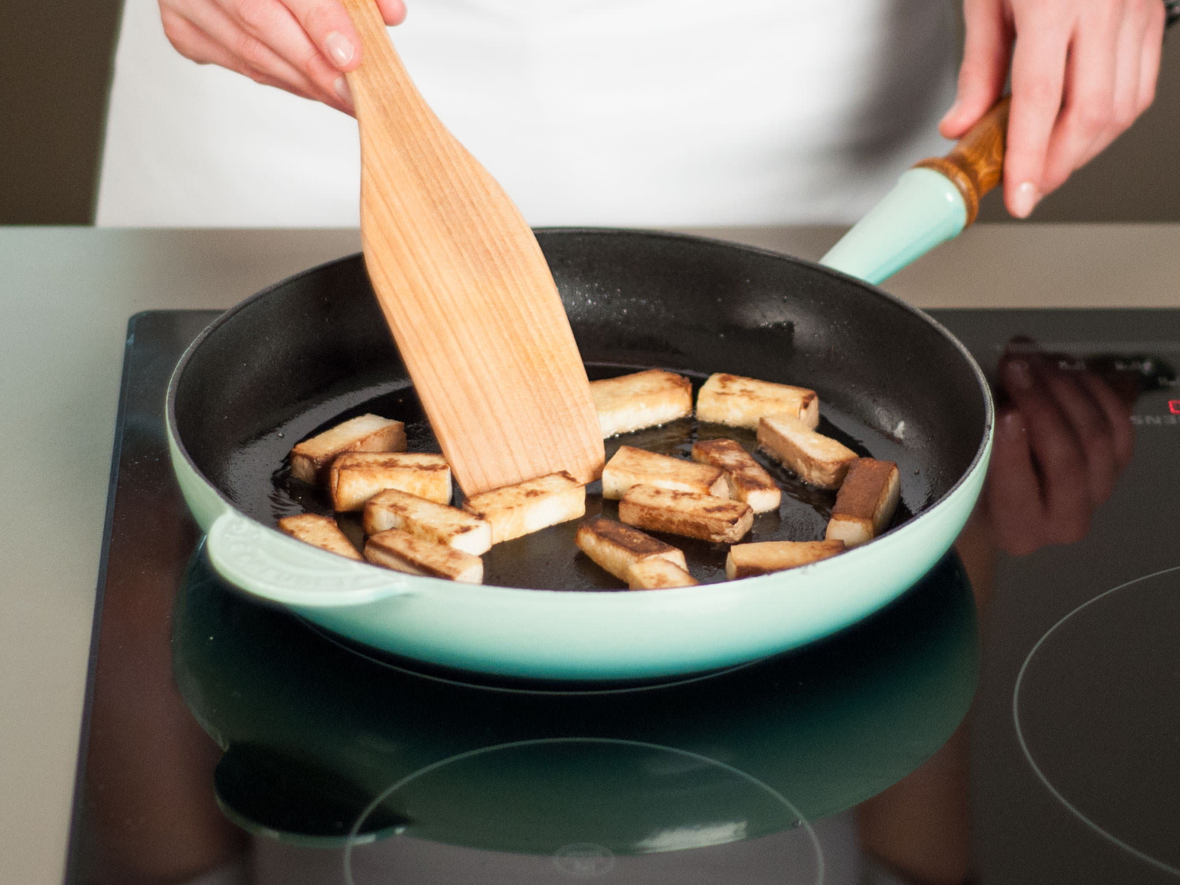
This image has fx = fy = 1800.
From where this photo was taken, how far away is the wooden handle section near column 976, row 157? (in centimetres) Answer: 71 cm.
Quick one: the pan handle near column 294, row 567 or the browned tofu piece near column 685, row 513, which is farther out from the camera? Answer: The browned tofu piece.
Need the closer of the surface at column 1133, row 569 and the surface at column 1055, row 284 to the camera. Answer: The surface at column 1133, row 569.
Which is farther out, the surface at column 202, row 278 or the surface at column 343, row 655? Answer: The surface at column 202, row 278.
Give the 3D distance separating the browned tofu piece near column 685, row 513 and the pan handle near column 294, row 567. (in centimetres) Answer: 16 cm.
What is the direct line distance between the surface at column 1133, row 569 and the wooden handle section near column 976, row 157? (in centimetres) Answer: 20 cm.
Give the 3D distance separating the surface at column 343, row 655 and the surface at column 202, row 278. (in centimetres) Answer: 30 cm.
